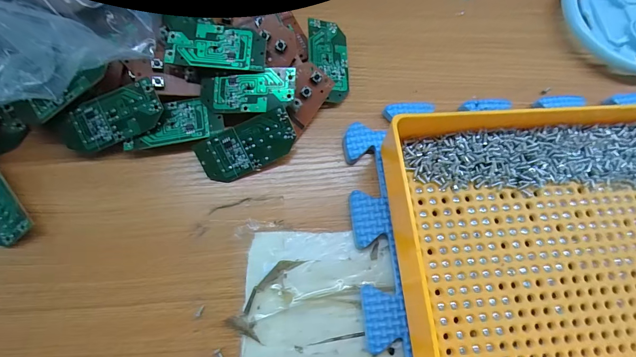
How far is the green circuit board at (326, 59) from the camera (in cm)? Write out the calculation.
Opposite edges: (326, 20), (329, 103)
True size ≈ 5.8 cm
Size in the image = √((329 − 326)² + (103 − 20)²) = 83 px
Focal length ≈ 310 px
Distance = focal length × true size ÷ size in the image = 310 × 5.8 ÷ 83 = 21.7 cm
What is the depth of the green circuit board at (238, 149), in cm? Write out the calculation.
Opposite edges: (202, 167), (293, 126)
True size ≈ 6.2 cm
Size in the image = √((293 − 202)² + (167 − 126)²) = 100 px
Distance = focal length × true size ÷ size in the image = 310 × 6.2 ÷ 100 = 19.2 cm
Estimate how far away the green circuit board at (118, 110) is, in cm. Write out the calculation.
Opposite edges: (63, 139), (160, 99)
True size ≈ 6.4 cm
Size in the image = √((160 − 63)² + (139 − 99)²) = 105 px
Distance = focal length × true size ÷ size in the image = 310 × 6.4 ÷ 105 = 18.9 cm
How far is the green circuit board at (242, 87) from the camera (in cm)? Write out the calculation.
Opposite edges: (203, 100), (295, 85)
True size ≈ 5.9 cm
Size in the image = √((295 − 203)² + (100 − 85)²) = 93 px
Distance = focal length × true size ÷ size in the image = 310 × 5.9 ÷ 93 = 19.7 cm
